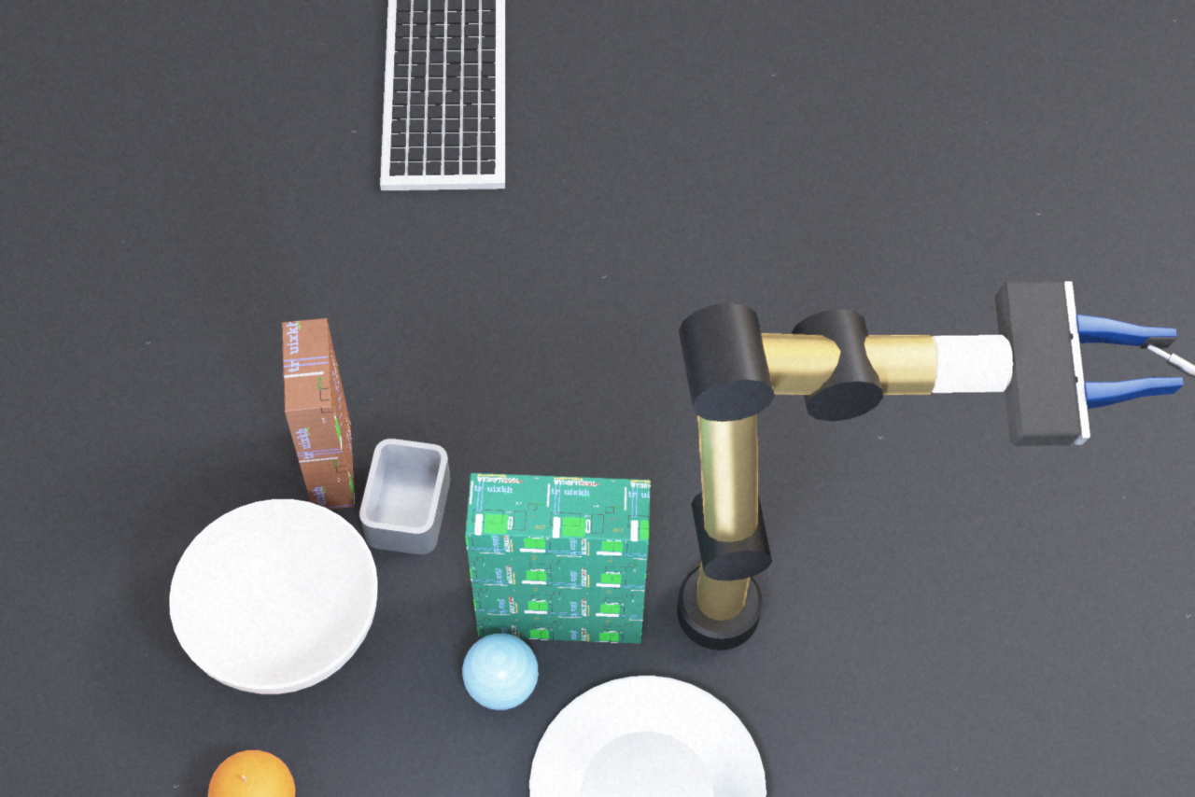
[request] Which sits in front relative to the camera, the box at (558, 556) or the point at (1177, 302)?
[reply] The box at (558, 556).
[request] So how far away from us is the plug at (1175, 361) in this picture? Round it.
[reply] Roughly 1.3 m.
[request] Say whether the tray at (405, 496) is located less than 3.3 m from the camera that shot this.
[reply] Yes.
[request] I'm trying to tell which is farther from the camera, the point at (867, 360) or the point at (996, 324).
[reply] The point at (996, 324).
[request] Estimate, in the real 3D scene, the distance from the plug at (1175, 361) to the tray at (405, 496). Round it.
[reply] Roughly 0.7 m.
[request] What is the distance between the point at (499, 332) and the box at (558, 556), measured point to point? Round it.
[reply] Roughly 0.4 m.
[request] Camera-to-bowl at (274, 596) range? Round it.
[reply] Roughly 1.7 m.
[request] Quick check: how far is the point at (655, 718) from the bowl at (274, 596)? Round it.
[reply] Roughly 0.4 m.
